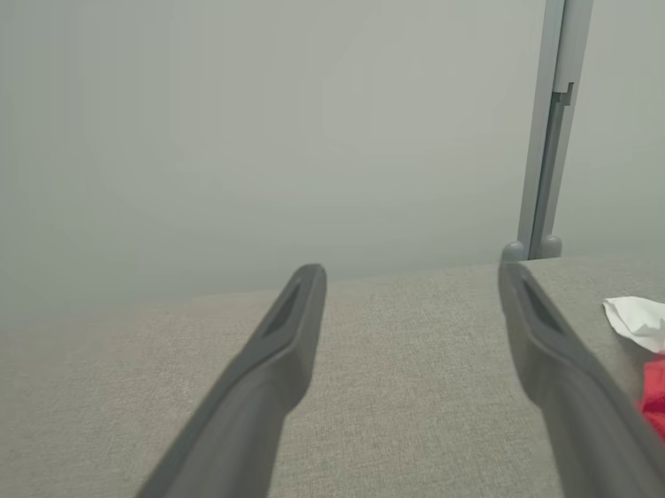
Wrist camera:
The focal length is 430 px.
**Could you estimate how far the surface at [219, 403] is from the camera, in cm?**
7.2 cm

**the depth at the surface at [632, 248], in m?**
0.734 m

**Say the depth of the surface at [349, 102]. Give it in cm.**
59.8 cm

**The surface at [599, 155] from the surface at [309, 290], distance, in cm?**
73.1 cm

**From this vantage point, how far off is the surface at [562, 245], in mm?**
729 mm

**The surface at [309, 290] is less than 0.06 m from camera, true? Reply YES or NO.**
NO

